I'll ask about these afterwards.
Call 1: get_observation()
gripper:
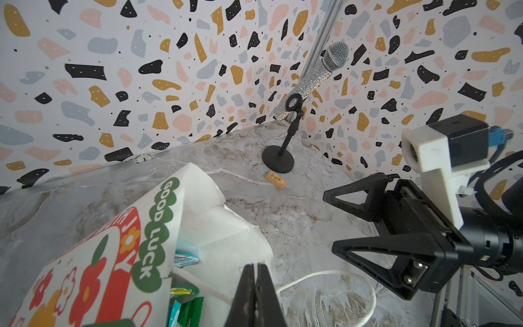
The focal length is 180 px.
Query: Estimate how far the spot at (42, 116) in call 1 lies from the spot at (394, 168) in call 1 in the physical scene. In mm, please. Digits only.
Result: 920
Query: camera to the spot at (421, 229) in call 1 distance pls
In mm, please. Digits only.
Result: 170
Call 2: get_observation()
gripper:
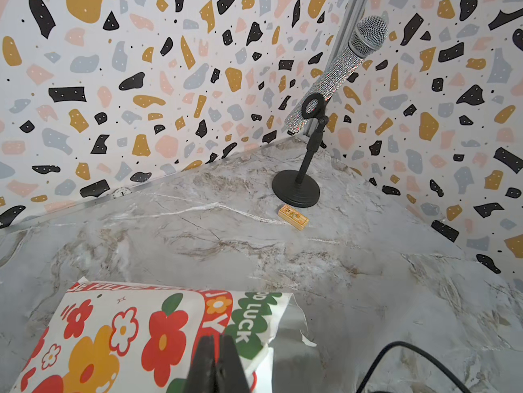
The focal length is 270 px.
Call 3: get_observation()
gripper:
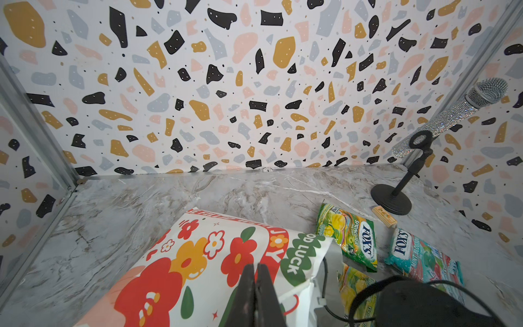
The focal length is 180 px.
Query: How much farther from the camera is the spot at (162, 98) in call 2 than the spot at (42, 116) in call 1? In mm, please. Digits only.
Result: 194
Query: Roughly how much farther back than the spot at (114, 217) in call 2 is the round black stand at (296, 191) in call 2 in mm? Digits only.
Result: 158
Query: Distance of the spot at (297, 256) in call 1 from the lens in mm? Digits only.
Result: 434
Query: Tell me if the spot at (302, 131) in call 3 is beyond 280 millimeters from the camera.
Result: Yes
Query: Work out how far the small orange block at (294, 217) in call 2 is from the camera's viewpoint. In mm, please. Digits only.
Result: 593
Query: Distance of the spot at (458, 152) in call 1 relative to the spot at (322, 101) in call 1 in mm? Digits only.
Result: 658
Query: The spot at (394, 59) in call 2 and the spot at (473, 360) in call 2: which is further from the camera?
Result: spot at (394, 59) in call 2
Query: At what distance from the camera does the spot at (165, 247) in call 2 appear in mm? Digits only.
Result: 475
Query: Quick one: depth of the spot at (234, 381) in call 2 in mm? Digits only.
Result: 71
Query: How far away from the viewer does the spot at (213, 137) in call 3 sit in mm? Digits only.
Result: 549
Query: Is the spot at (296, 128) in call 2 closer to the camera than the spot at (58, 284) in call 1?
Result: No
